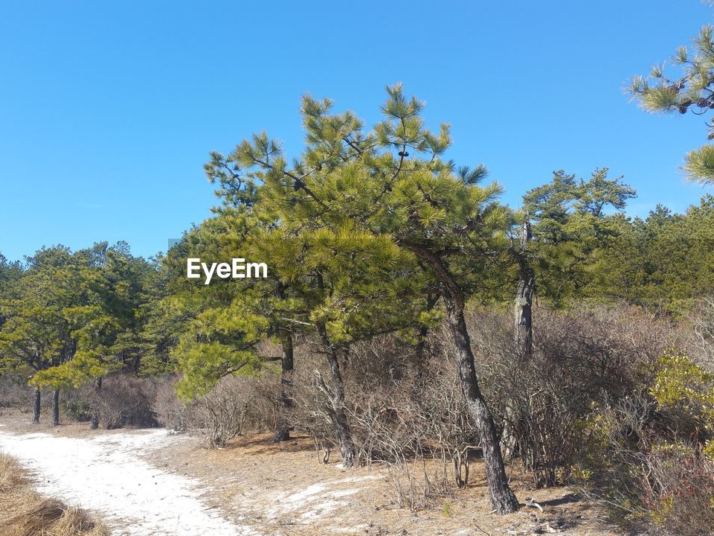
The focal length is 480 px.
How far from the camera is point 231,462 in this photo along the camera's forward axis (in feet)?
34.5

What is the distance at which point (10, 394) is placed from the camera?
84.9 feet

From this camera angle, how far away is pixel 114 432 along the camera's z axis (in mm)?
17032

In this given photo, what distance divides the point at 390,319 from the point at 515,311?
208 cm

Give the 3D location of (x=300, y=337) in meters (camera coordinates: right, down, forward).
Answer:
(-1.44, 1.73, 12.03)

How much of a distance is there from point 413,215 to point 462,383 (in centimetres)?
206

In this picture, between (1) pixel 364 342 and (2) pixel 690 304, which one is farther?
(2) pixel 690 304

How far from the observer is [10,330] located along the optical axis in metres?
21.1

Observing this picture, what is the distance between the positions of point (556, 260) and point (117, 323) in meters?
20.4

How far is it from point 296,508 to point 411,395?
8.27 ft

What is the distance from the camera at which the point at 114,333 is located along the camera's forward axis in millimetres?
25865

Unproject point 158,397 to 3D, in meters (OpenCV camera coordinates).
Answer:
(-7.26, 4.73, 17.15)

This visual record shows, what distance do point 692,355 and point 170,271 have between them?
707 inches

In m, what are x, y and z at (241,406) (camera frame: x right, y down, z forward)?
(-3.06, 3.65, 12.53)

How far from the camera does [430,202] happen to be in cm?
525

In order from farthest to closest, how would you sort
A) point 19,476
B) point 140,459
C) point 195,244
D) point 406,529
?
1. point 195,244
2. point 140,459
3. point 19,476
4. point 406,529

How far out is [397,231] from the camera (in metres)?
5.50

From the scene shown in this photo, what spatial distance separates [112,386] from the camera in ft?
65.0

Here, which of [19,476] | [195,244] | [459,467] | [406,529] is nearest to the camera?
[406,529]

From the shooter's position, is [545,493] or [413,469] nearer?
[545,493]

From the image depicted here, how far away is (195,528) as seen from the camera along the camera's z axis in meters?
6.22

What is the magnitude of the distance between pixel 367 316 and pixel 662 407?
4.48m

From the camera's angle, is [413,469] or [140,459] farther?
[140,459]
